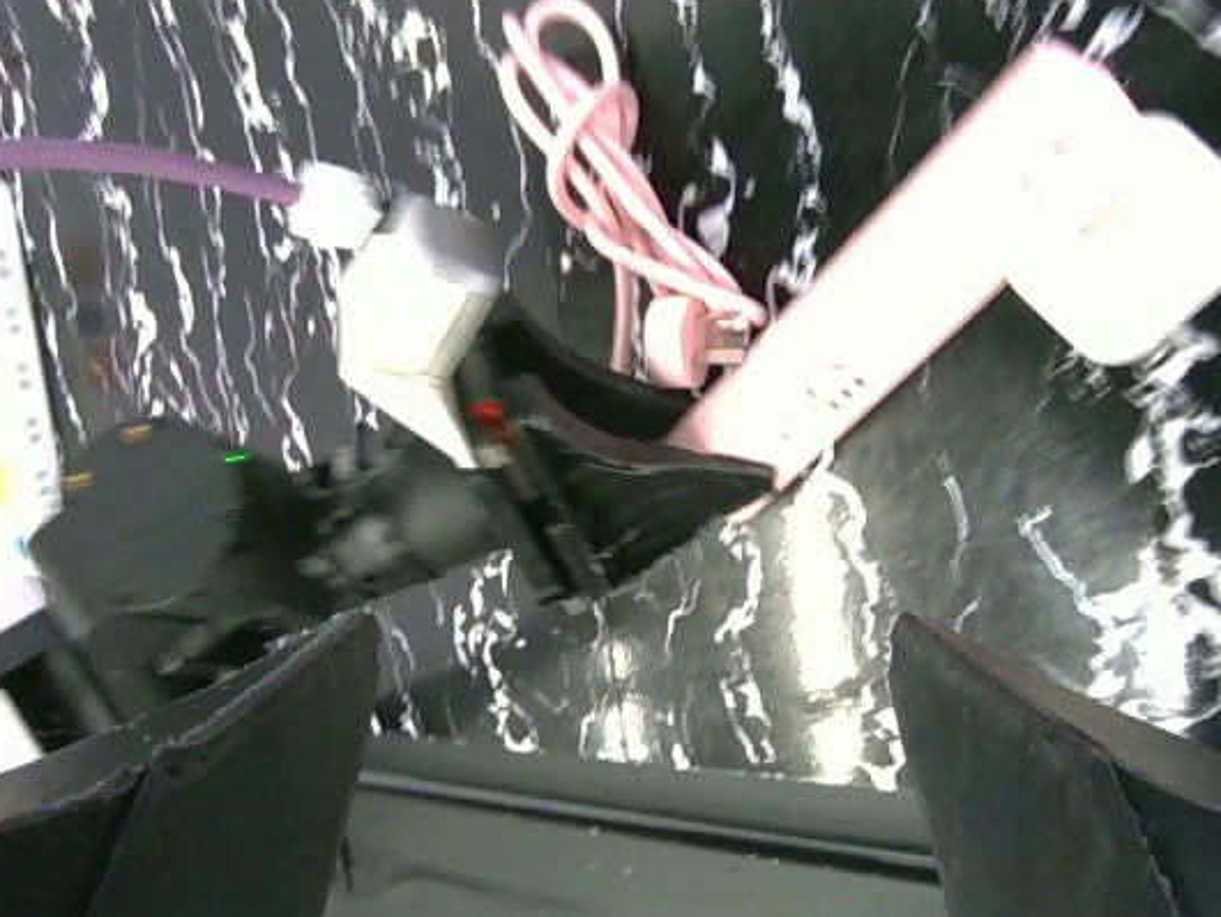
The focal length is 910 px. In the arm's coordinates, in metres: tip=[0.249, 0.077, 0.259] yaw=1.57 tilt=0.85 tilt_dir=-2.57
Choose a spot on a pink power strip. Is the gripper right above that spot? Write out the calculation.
Pink power strip: at (924, 263)
Where the gripper would land: (965, 461)
Gap right in the image: about -0.002 m
Gap up in the image: about 0.072 m
Image right, in the arm's axes = (cos(yaw), sin(yaw)) = (cos(1.57), sin(1.57)) = (0.001, 1.000)
Image up, in the arm's axes = (-sin(yaw), cos(yaw)) = (-1.000, 0.001)
Move = gap right * image right + gap up * image up = -0.002 * (0.001, 1.000) + 0.072 * (-1.000, 0.001) = (-0.072, -0.002) m
New position = tip + move = (0.249, 0.077) + (-0.072, -0.002) = (0.177, 0.075) m
Distance to move = sqrt((-0.072)^2 + (-0.002)^2) = 0.072 m
Lined up (within 0.02 m)? 0.072 >= 0.02, so no
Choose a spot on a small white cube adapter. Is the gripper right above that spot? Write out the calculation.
Small white cube adapter: at (425, 284)
Where the gripper would land: (965, 461)
Gap right in the image: about -0.109 m
Gap up in the image: about 0.063 m
Image right, in the arm's axes = (cos(yaw), sin(yaw)) = (cos(1.57), sin(1.57)) = (0.001, 1.000)
Image up, in the arm's axes = (-sin(yaw), cos(yaw)) = (-1.000, 0.001)
Move = gap right * image right + gap up * image up = -0.109 * (0.001, 1.000) + 0.063 * (-1.000, 0.001) = (-0.063, -0.109) m
New position = tip + move = (0.249, 0.077) + (-0.063, -0.109) = (0.186, -0.032) m
Distance to move = sqrt((-0.063)^2 + (-0.109)^2) = 0.126 m
Lined up (within 0.02 m)? 0.126 >= 0.02, so no
